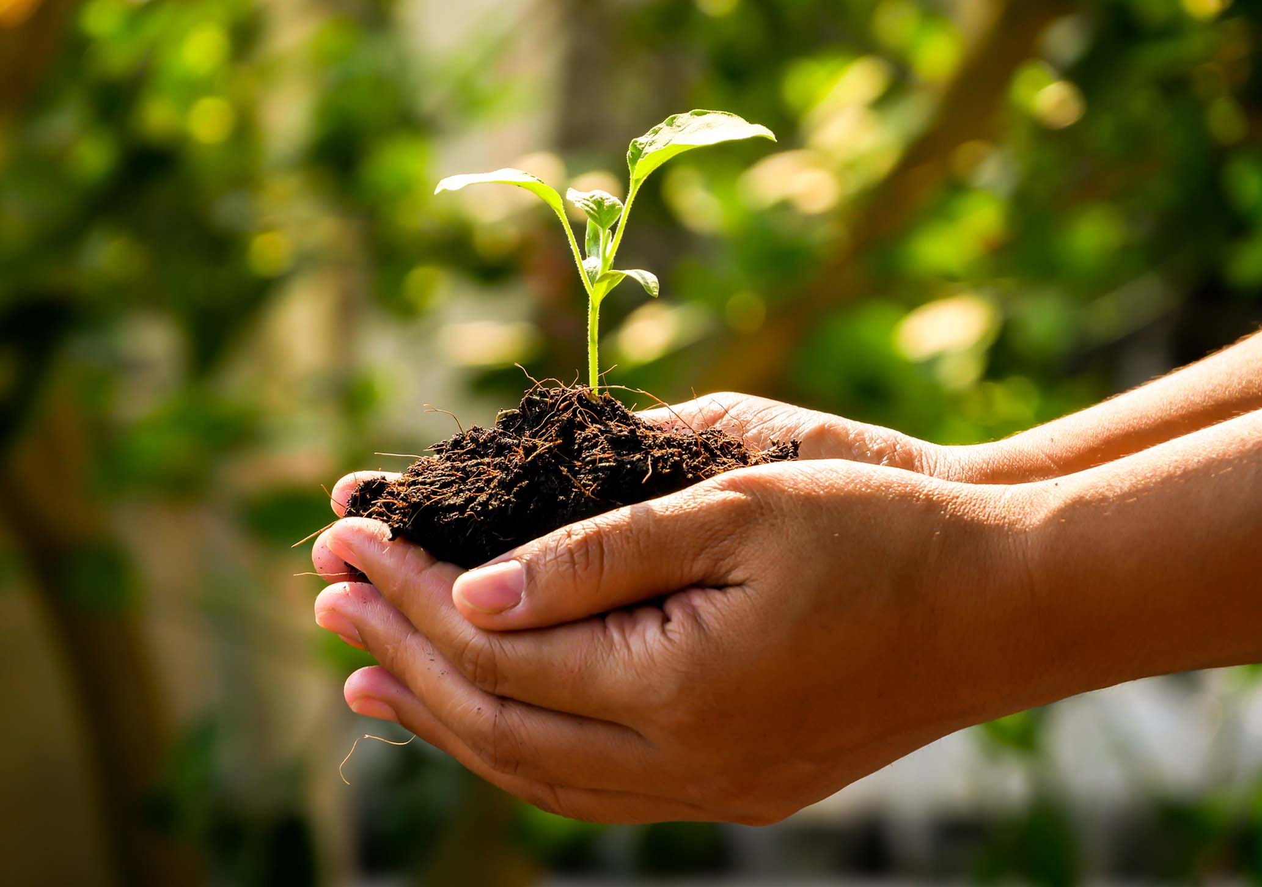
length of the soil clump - 10 centimetres
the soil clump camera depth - 34 centimetres
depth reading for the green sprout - 36 centimetres
